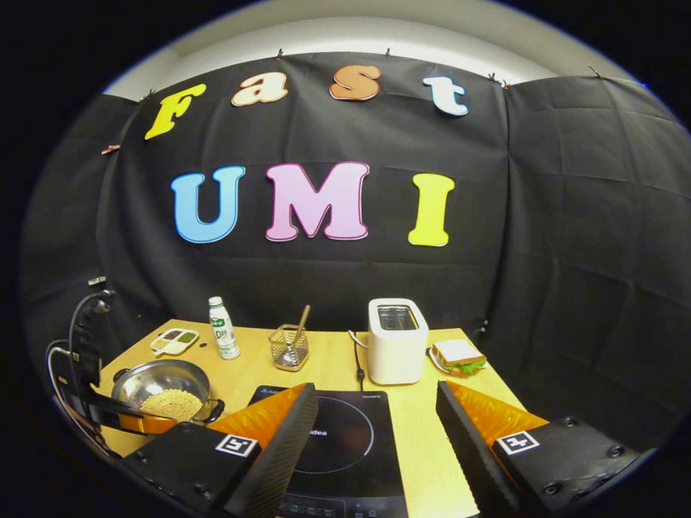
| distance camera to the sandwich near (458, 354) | 58.6cm |
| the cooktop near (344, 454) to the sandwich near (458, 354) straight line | 40.6cm |
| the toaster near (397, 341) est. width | 13.0cm |
